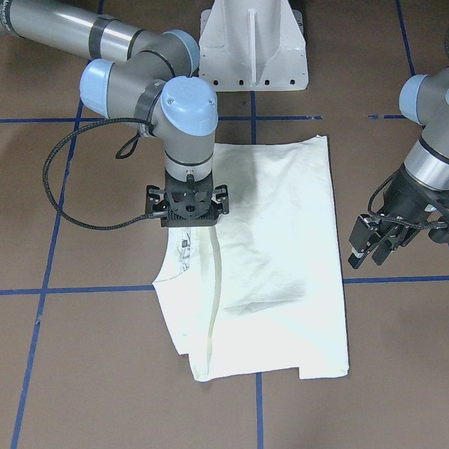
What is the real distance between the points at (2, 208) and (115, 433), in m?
0.506
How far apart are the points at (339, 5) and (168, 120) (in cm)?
80.8
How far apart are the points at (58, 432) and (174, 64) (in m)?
0.616
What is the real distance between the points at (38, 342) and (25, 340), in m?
0.022
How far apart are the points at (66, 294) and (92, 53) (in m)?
0.447
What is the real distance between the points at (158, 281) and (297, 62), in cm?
62.6
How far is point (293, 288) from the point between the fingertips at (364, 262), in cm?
16.7
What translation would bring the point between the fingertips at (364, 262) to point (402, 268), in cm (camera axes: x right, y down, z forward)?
10.2, 2.3, 14.4
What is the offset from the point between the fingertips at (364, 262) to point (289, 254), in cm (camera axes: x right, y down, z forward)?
-12.3, -0.6, 13.7
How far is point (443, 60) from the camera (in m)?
1.101
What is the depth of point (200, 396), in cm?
74.8
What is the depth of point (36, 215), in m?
0.876
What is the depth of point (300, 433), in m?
0.726
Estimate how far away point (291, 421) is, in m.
0.732
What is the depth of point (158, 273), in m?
0.831
